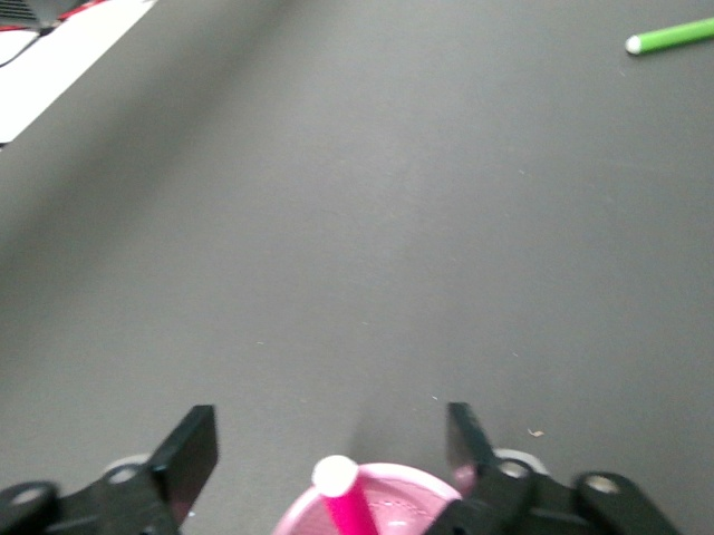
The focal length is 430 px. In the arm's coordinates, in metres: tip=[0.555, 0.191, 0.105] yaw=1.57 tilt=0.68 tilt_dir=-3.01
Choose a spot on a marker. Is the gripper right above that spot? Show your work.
Marker: at (347, 507)
Where the gripper would land: (363, 477)
Gap right in the image ≈ 0.004 m
Gap up in the image ≈ -0.024 m
Image right, in the arm's axes = (cos(yaw), sin(yaw)) = (cos(1.57), sin(1.57)) = (0.001, 1.000)
Image up, in the arm's axes = (-sin(yaw), cos(yaw)) = (-1.000, 0.001)
Move = gap right × image right + gap up × image up = 0.004 × (0.001, 1.000) + (-0.024) × (-1.000, 0.001) = (0.024, 0.004) m
New position = tip + move = (0.555, 0.191) + (0.024, 0.004) = (0.579, 0.195) m
Length of the move = √(0.024² + 0.004²) = 0.024 m
Lined up (within 0.02 m)? 0.024 ≥ 0.02, so no
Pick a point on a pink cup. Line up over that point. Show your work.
Pink cup: at (396, 501)
Where the gripper would land: (363, 477)
Gap right in the image ≈ 0.021 m
Gap up in the image ≈ -0.019 m
Image right, in the arm's axes = (cos(yaw), sin(yaw)) = (cos(1.57), sin(1.57)) = (0.001, 1.000)
Image up, in the arm's axes = (-sin(yaw), cos(yaw)) = (-1.000, 0.001)
Move = gap right × image right + gap up × image up = 0.021 × (0.001, 1.000) + (-0.019) × (-1.000, 0.001) = (0.019, 0.021) m
New position = tip + move = (0.555, 0.191) + (0.019, 0.021) = (0.574, 0.212) m
Length of the move = √(0.019² + 0.021²) = 0.028 m
Already lined up (within 0.02 m)? 0.028 ≥ 0.02, so no
